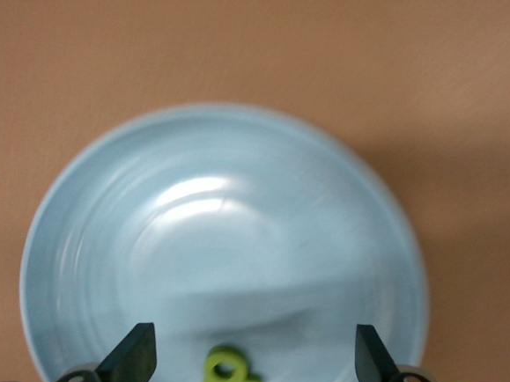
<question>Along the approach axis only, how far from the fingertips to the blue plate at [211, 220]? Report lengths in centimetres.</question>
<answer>roughly 2cm</answer>
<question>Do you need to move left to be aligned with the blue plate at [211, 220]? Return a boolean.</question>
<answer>true</answer>
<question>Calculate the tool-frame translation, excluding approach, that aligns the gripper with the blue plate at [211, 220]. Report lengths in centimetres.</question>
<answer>2cm to the left, then 6cm up</answer>
